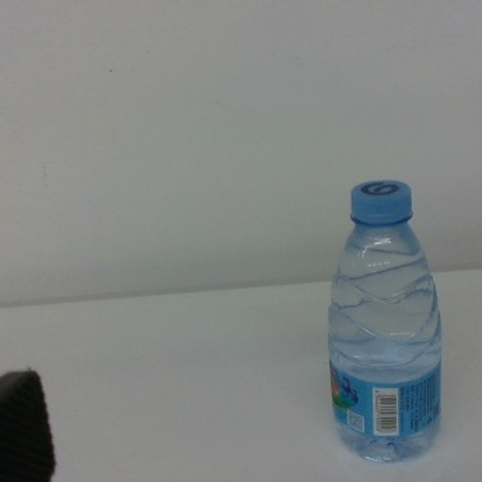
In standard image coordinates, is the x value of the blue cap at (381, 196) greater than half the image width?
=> Yes
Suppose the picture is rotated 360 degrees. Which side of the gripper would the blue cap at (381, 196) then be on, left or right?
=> Right
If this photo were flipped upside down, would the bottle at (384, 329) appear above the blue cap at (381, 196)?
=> Yes
